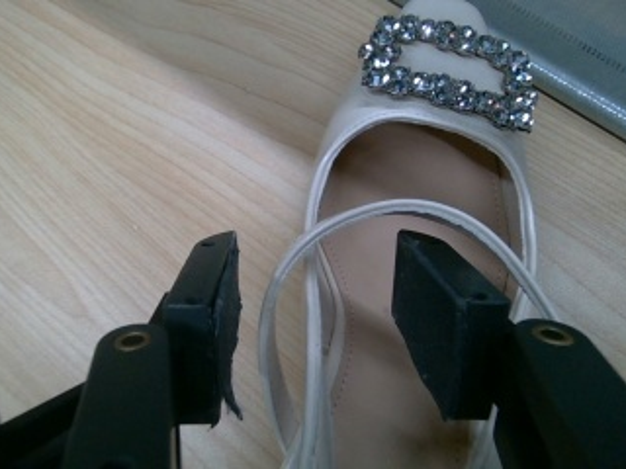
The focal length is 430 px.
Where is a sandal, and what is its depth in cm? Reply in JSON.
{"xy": [419, 147], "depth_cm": 17.3}
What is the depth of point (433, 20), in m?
0.14
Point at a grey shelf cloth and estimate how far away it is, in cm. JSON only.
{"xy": [611, 47], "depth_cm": 17.8}
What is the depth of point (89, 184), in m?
0.18
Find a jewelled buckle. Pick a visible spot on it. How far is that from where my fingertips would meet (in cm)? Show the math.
Where the fingertips would meet: pixel (316, 259), depth ≈ 11.2 cm
Jewelled buckle: pixel (507, 108), depth ≈ 13.3 cm
Ahead = object depth - fingertip depth = 13.3 - 11.2 = 2.1 cm
Right of the fingertips ≈ 6.2 cm
Down from the fingertips ≈ -4.6 cm
Straight-line distance = sqrt(ahead^2 + right^2 + down^2) = sqrt(2.1^2 + 6.2^2 + (-4.6)^2) = 8.0 cm
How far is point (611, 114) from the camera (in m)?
0.17
